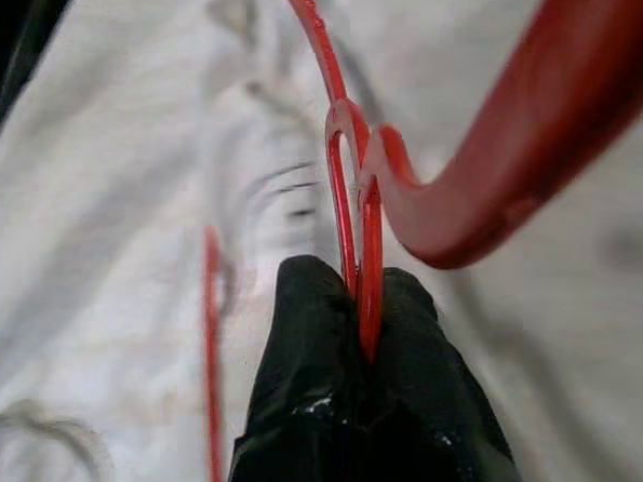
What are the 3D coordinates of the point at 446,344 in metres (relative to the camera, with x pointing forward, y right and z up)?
(0.069, 0.020, -0.016)

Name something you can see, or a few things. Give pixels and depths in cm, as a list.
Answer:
- hook [479,168]: 6.4 cm

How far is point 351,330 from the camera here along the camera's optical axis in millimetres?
69

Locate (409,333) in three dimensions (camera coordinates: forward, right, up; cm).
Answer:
(6.8, 1.4, -1.4)

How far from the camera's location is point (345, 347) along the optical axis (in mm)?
65

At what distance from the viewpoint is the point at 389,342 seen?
67mm

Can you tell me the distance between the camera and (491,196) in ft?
0.203

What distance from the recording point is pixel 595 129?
0.186 ft

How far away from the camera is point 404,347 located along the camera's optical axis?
0.066 m

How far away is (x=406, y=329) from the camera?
0.069 meters

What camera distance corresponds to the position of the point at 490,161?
6.2 centimetres
